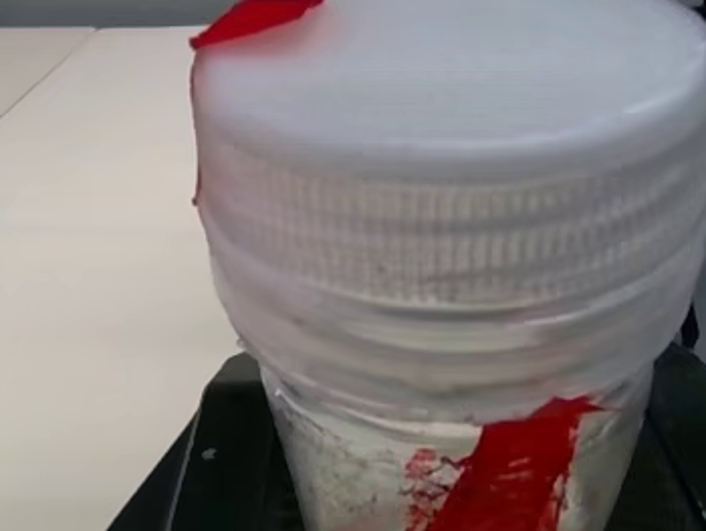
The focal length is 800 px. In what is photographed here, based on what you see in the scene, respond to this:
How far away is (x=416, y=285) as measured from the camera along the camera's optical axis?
5.1 cm

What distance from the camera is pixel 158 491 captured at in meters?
0.063

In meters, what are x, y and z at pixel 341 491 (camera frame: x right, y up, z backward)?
(-0.001, -0.018, -0.063)

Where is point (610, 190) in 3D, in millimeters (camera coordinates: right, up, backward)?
(16, 5, -50)

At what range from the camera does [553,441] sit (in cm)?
5.7

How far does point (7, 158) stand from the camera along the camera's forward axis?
48.1 cm

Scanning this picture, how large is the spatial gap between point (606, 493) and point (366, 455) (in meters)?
0.021

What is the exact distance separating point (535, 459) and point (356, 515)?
15mm

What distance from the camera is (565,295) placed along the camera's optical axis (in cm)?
5.2

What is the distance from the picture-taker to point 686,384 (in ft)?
0.222

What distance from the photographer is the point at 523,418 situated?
55 mm

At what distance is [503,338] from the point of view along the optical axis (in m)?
0.052

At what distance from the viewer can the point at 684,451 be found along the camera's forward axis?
0.062 metres

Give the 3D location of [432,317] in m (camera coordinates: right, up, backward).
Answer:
(0.005, -0.003, -0.051)

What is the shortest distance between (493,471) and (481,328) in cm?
1.2
